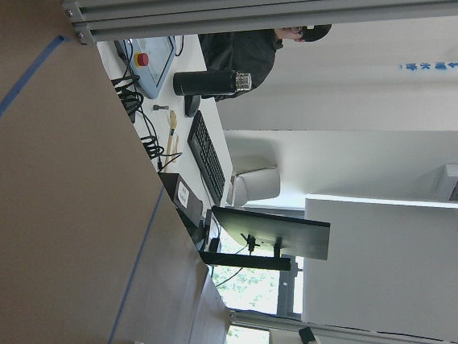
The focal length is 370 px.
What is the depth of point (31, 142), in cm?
44.7
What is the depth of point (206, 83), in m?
1.09
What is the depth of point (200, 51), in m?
1.35
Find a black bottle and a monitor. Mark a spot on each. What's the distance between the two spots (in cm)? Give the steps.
Black bottle: pixel (213, 82), depth ~ 107.9 cm
Monitor: pixel (295, 237), depth ~ 108.4 cm
Difference in the image plane ~ 50.6 cm
Depth difference = 108.4 - 107.9 = 0.5 cm
Straight-line distance = sqrt(difference in the image plane**2 + depth difference**2) = sqrt(50.6**2 + 0.5**2) = 50.6 cm
